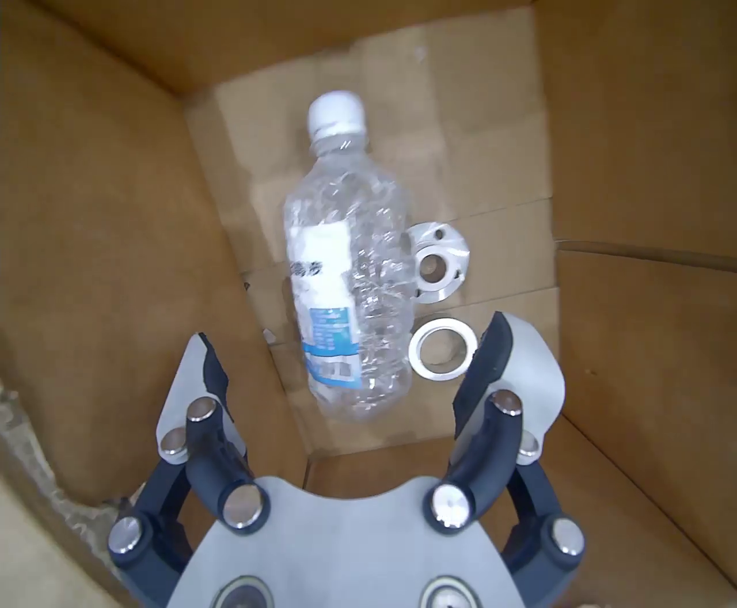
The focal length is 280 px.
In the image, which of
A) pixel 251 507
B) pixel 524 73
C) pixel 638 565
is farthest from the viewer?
pixel 524 73

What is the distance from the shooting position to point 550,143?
0.180m

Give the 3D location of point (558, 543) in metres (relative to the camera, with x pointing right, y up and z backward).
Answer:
(0.048, -0.057, -0.066)

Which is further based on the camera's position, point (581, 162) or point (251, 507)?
point (581, 162)

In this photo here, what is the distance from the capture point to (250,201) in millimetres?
200

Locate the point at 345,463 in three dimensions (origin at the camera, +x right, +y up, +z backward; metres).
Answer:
(-0.015, -0.137, -0.254)

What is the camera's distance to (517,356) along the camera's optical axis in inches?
3.13

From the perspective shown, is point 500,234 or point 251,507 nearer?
point 251,507

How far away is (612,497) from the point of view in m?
0.169

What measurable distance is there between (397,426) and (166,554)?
20.3 cm

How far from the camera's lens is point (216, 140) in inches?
7.35

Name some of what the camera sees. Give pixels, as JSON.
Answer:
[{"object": "bottle", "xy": [346, 277]}, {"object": "ring", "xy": [443, 349]}]

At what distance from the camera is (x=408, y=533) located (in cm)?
6.3

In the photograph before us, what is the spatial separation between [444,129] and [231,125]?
5.75 inches

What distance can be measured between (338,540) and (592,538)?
0.607 ft

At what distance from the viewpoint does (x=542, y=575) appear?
0.209ft

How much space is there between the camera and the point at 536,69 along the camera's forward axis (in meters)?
0.168

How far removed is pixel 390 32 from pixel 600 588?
0.341 m
